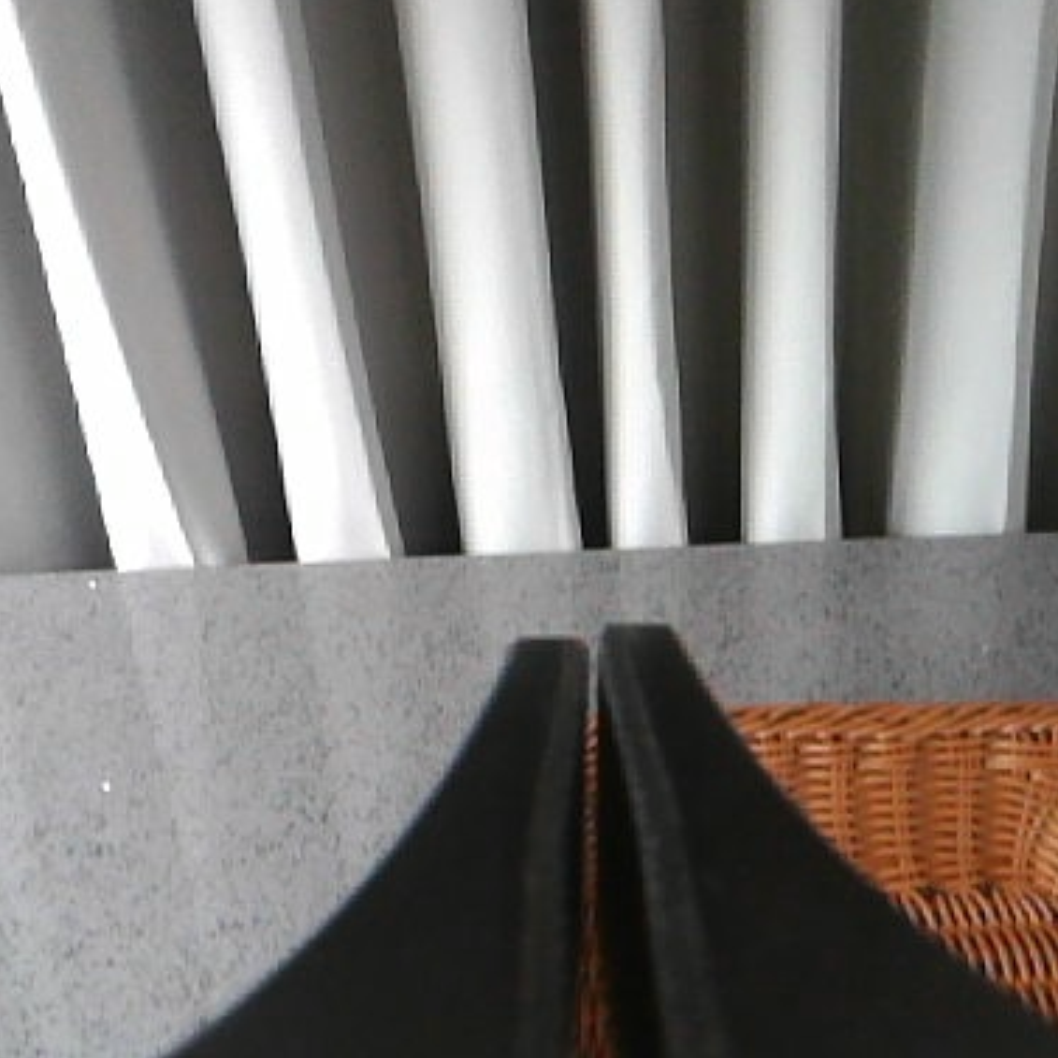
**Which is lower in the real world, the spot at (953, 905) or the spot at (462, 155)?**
spot at (953, 905)

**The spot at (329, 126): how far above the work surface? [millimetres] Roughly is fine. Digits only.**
232

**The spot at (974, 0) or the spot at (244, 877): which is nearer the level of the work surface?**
spot at (244, 877)

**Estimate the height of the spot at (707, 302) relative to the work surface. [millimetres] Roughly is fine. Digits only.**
130

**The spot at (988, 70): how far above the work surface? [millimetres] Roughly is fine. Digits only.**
248

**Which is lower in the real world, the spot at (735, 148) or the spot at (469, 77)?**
spot at (735, 148)

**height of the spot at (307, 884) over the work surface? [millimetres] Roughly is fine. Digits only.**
0

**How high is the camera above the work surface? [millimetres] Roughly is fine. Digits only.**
405

